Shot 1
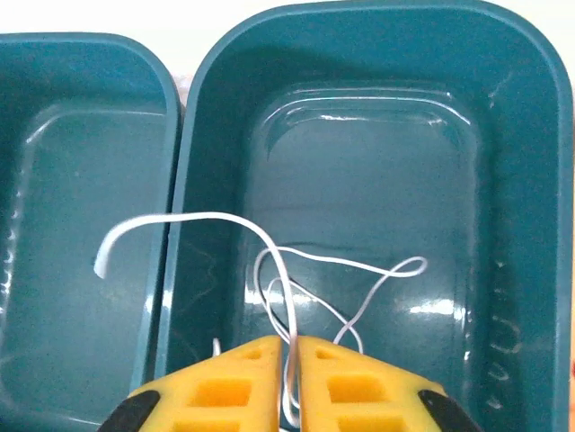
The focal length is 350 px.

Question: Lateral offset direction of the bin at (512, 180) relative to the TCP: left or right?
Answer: Pretty sure it's right.

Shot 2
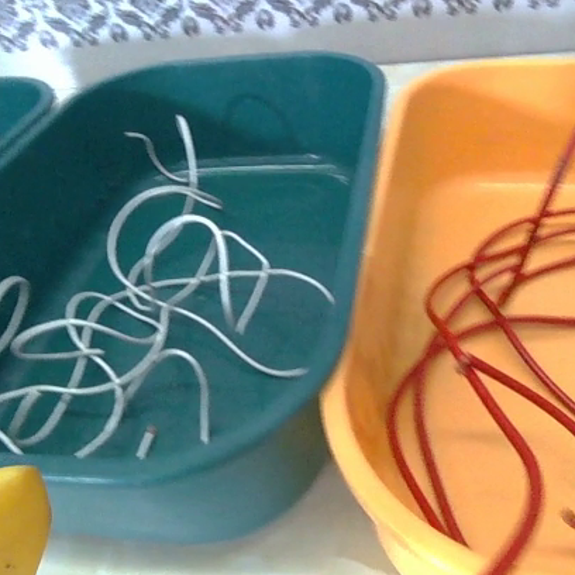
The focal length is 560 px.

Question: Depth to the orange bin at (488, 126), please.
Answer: Approximately 11.0 inches.

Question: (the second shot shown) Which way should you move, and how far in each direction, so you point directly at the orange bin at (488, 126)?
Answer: 3.4 inches to the right and 0.9 inches up to line up with the orange bin at (488, 126).

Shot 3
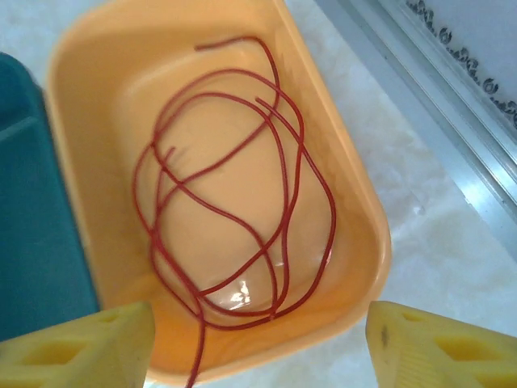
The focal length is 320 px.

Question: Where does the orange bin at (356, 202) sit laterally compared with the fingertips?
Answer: Probably 2.1 inches to the right.

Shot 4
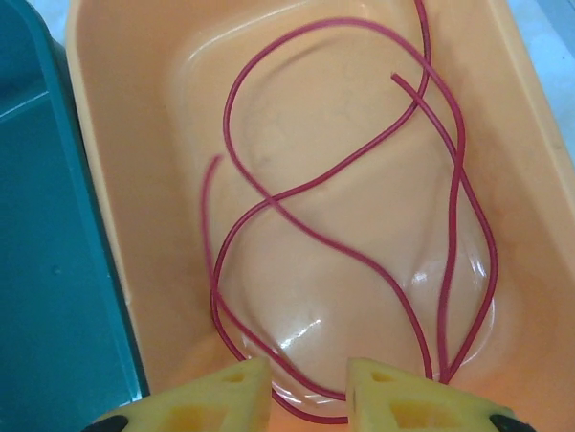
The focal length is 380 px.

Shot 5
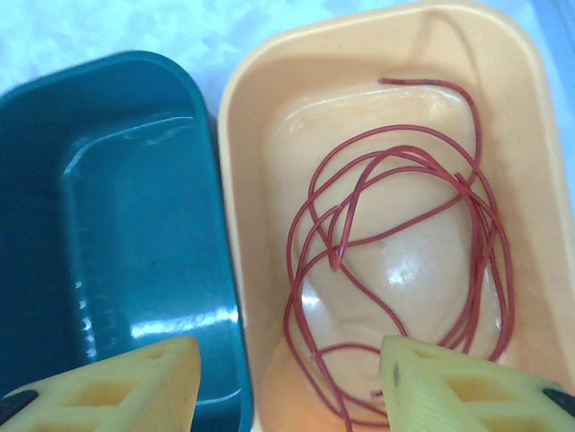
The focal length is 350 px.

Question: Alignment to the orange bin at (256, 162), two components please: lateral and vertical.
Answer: Roughly 0.8 inches to the left and 0.3 inches up.

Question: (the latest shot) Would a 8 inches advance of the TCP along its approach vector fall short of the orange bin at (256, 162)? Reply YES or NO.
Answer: NO

